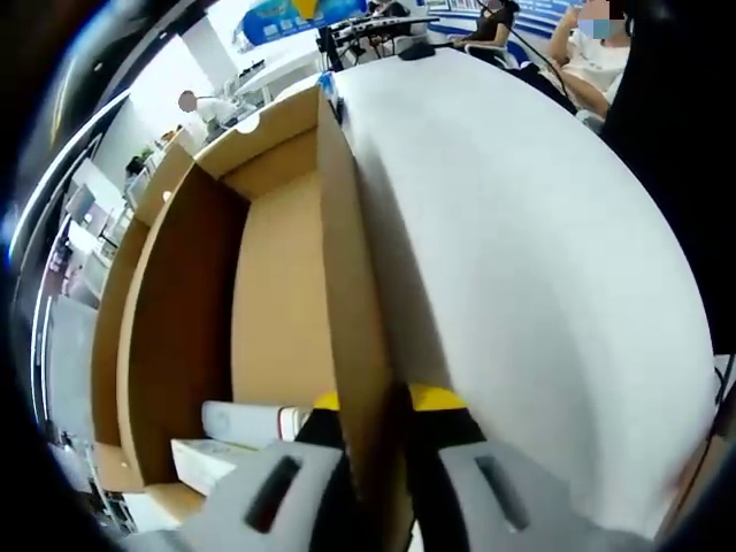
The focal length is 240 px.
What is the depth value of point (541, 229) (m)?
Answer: 0.145 metres
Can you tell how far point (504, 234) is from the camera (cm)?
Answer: 15.1 centimetres
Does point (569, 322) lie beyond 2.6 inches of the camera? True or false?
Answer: true
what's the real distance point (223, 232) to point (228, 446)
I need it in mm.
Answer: 196 millimetres
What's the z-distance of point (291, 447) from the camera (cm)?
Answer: 5.4 centimetres
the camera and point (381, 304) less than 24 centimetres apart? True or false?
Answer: true
